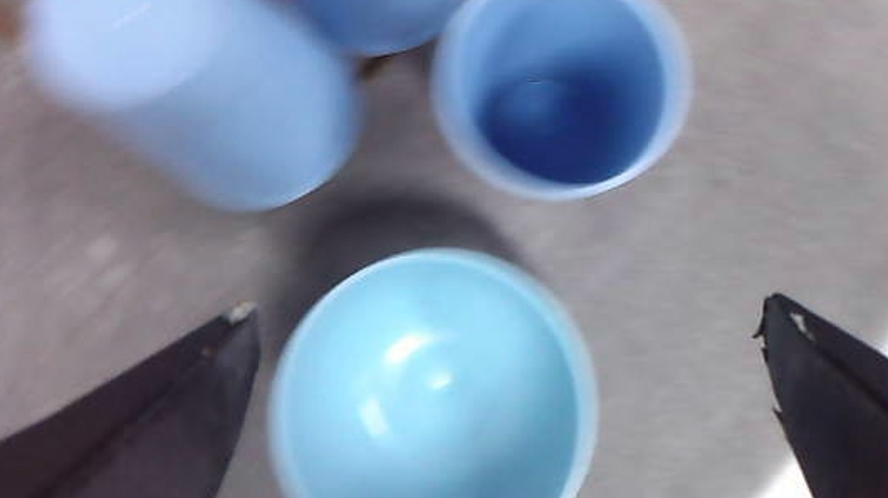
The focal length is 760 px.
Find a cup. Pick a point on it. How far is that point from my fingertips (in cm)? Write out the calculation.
Where the fingertips would meet: at (518, 323), depth: about 12.3 cm
Cup: at (435, 398), depth: about 32.7 cm
Forward = object depth - fingertip depth = 32.7 - 12.3 = 20.4 cm
Right of the fingertips: about -3.4 cm
Down from the fingertips: about 8.1 cm
Total distance = sqrt(forward^2 + right^2 + down^2) = sqrt(20.4^2 + (-3.4)^2 + 8.1^2) = 22.2 cm
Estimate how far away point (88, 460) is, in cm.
8.1
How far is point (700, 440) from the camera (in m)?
0.333
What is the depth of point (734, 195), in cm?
34.2
